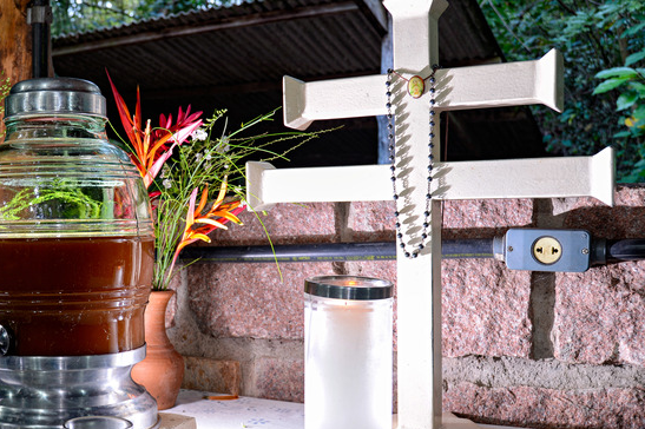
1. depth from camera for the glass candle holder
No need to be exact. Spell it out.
Nine hundred ninety-two millimetres.
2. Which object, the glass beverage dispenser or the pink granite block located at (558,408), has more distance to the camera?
The pink granite block.
